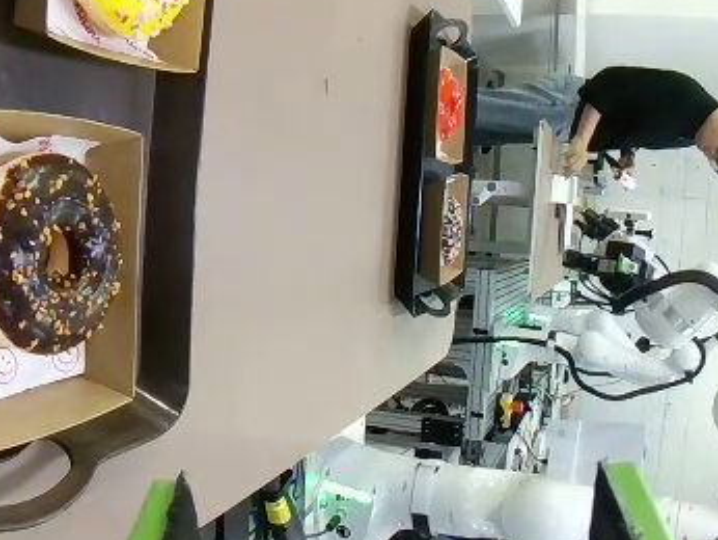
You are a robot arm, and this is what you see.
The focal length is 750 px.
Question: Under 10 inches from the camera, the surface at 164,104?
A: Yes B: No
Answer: B: No

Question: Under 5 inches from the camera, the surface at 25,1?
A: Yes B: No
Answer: B: No

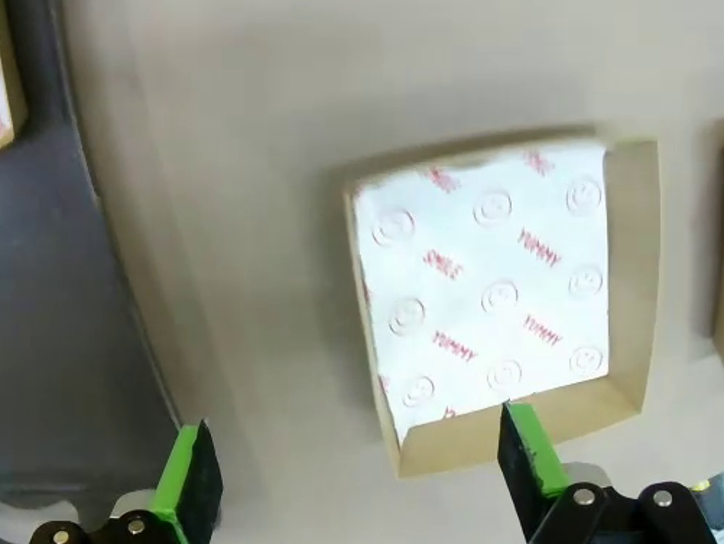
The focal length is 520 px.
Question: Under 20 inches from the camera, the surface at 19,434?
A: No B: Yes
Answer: B: Yes

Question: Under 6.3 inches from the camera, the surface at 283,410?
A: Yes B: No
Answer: B: No

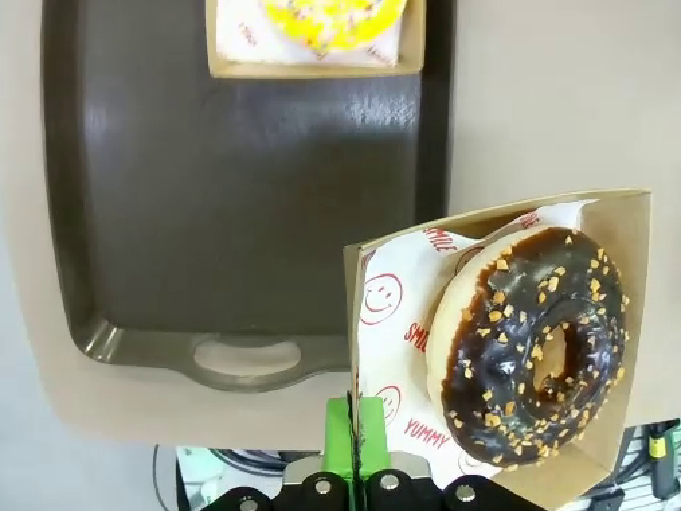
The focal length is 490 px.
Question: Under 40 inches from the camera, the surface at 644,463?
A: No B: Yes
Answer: B: Yes

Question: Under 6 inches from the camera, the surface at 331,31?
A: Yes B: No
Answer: B: No

